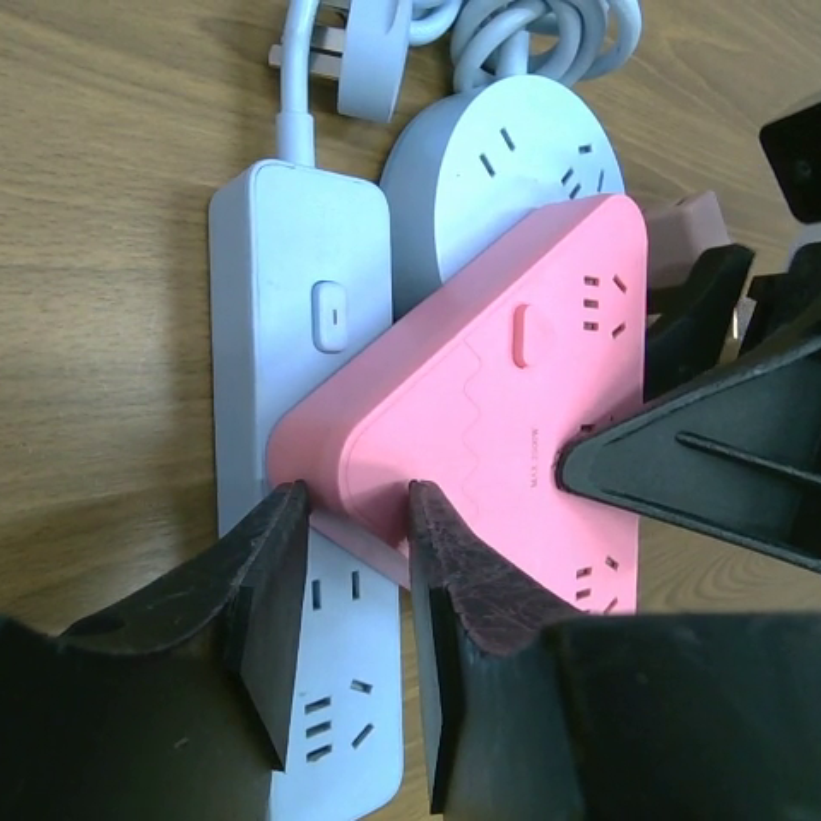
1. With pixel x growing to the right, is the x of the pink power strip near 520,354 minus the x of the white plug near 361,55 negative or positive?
positive
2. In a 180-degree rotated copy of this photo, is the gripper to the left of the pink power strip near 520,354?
no
